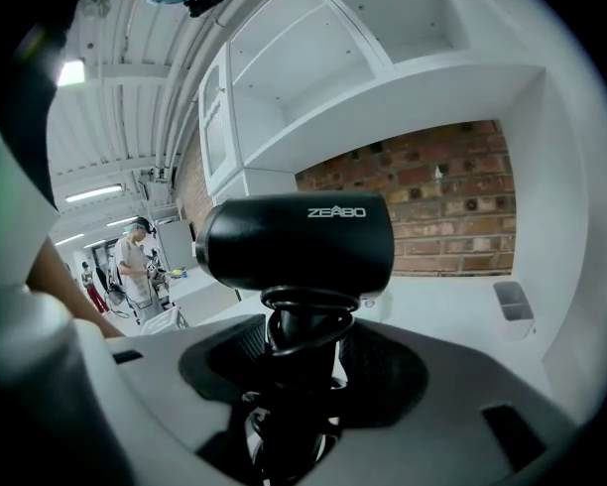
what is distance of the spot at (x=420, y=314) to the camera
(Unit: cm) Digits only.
33
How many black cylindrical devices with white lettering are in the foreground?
There is one black cylindrical device with white lettering.
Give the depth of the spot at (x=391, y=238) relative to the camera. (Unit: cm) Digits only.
8
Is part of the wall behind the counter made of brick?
Yes, it is brick.
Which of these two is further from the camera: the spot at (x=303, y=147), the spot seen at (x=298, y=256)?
spot at (x=303, y=147)
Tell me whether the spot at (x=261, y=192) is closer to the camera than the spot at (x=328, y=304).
No
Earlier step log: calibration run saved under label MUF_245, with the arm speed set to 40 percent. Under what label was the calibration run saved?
MUF_245
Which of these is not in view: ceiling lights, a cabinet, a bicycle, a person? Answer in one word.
Bicycle
